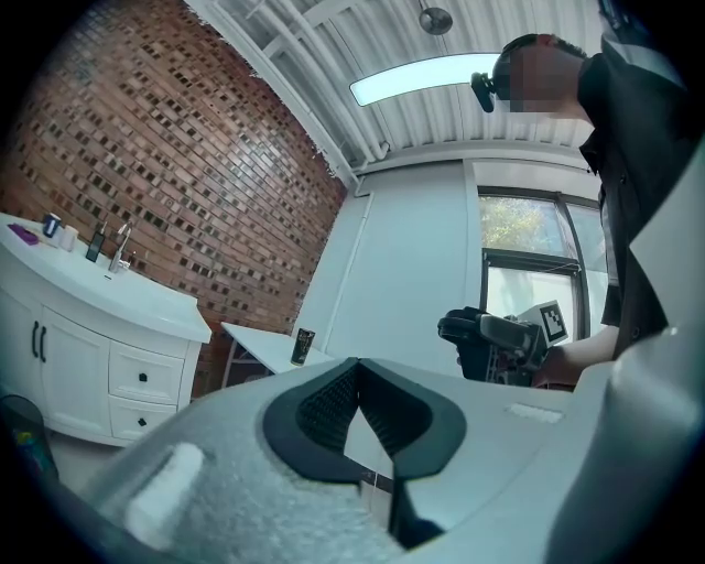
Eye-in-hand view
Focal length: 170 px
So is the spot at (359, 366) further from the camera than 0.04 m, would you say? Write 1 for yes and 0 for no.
1

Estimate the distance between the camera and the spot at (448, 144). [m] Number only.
1.28

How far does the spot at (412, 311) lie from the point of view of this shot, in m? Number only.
1.03

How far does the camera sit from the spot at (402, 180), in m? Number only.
1.56

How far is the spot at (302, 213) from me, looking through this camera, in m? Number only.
1.37

